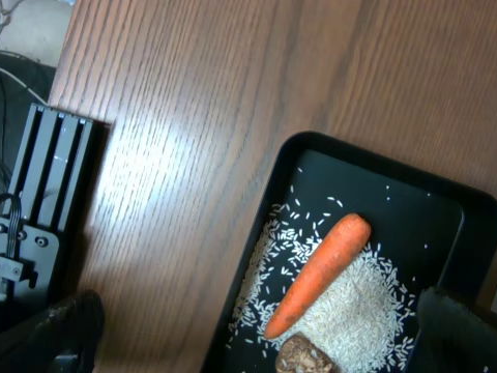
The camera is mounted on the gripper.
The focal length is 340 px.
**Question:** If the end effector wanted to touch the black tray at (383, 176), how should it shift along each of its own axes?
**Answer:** 10.9 cm right / 5.0 cm down / 20.1 cm forward

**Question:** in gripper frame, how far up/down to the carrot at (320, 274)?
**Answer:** 11.8 cm down

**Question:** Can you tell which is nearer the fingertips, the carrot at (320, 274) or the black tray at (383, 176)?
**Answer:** carrot

